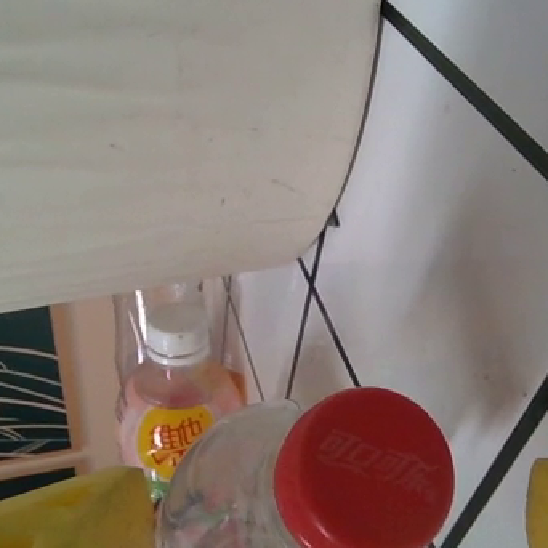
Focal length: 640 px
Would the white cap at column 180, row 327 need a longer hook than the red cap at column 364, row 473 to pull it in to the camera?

yes

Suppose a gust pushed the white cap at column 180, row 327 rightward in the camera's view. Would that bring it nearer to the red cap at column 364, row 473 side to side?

yes

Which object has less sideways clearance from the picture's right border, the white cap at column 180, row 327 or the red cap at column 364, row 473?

the red cap

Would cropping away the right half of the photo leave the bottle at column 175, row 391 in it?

yes

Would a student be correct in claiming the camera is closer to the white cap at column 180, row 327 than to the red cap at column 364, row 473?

no

